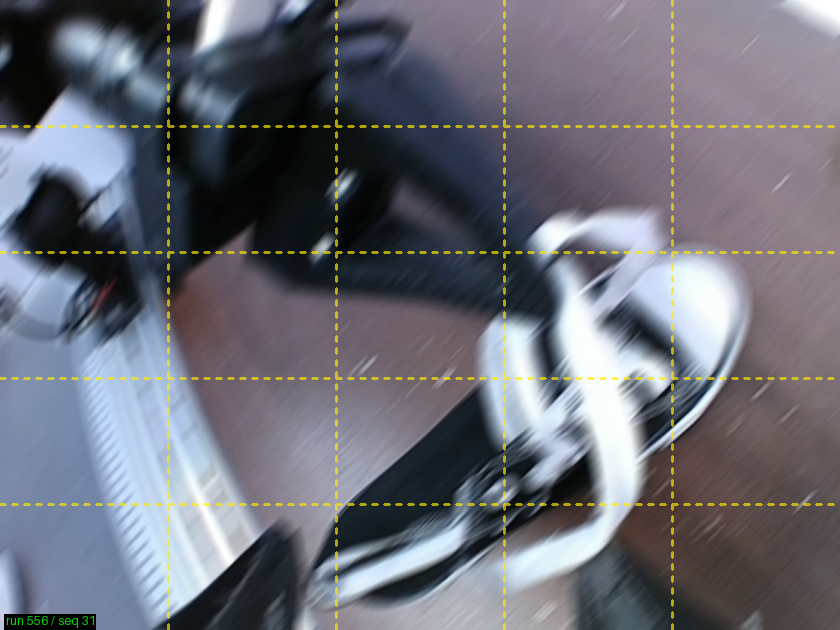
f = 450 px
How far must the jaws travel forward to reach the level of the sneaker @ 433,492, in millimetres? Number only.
81
